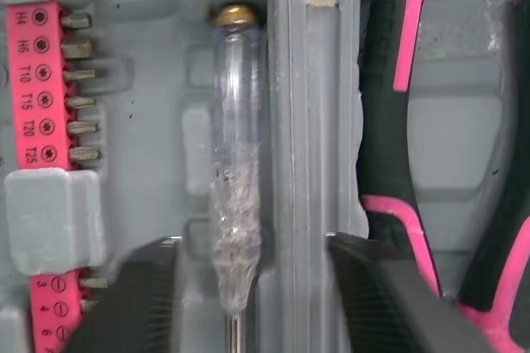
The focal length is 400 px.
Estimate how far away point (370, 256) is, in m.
0.08
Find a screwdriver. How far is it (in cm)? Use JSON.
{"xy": [238, 35], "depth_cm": 11.3}
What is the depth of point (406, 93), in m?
0.11
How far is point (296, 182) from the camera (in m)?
0.11
